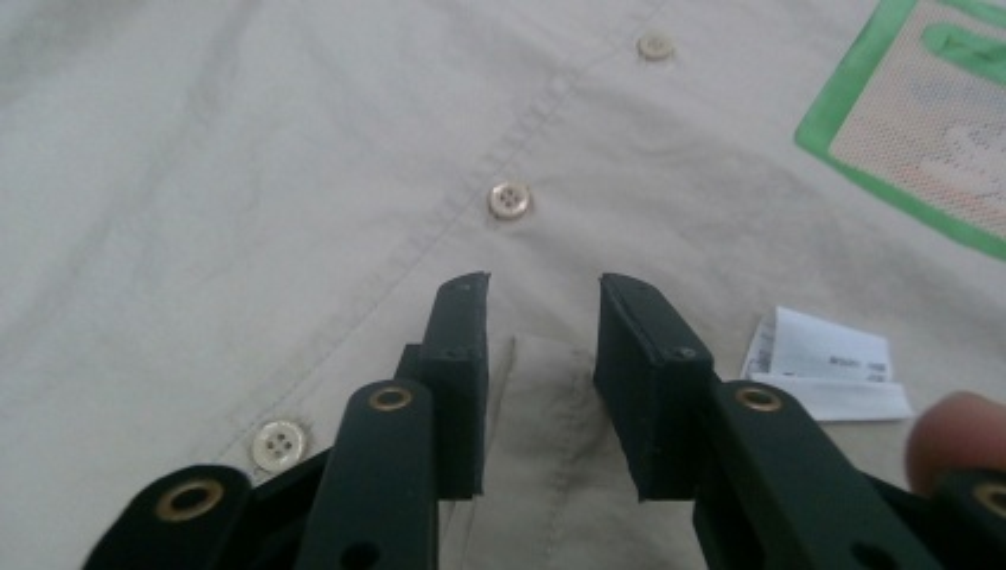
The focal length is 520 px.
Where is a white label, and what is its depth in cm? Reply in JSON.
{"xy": [819, 362], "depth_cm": 12.0}
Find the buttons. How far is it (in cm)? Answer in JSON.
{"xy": [511, 200], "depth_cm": 13.3}
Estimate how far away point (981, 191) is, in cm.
14.2
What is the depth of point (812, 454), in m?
0.058
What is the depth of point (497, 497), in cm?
10.4
